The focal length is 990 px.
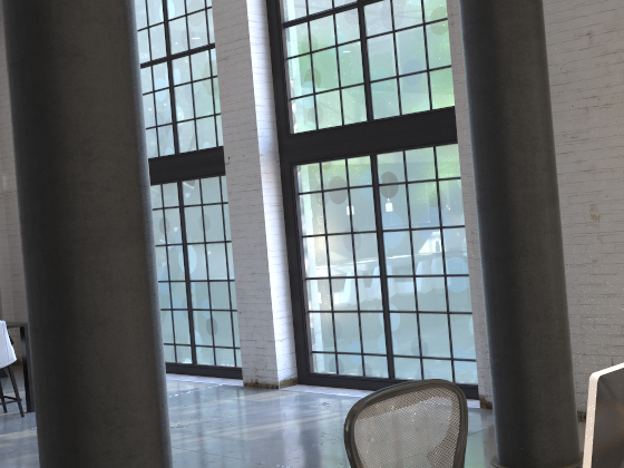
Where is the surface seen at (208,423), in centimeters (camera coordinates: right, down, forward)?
(-87, 160, 844)

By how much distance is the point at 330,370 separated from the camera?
9765 mm

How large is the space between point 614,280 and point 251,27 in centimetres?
458

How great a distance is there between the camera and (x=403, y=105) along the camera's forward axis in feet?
29.0

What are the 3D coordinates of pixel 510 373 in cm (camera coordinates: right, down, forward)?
(123, 87, 608)

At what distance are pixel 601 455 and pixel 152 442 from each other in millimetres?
2060

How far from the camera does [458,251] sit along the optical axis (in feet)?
27.9

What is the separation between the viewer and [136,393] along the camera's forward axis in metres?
3.95

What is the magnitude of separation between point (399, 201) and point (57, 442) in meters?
5.45

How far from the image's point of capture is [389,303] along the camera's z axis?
9129 millimetres

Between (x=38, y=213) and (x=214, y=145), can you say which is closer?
(x=38, y=213)

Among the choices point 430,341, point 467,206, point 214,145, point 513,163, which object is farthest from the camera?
point 214,145

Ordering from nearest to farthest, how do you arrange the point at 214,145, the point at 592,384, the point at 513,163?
1. the point at 592,384
2. the point at 513,163
3. the point at 214,145

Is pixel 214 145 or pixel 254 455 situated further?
pixel 214 145

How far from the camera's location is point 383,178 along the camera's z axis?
29.8ft

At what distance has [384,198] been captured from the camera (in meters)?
9.08

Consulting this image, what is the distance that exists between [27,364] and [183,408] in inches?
66.9

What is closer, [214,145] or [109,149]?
[109,149]

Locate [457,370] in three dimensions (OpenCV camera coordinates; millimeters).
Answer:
(1272, 1192, 8606)

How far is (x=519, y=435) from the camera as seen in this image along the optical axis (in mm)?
6067

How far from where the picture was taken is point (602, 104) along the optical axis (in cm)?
704

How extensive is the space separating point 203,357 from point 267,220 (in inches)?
86.9

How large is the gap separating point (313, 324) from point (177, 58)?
351 centimetres
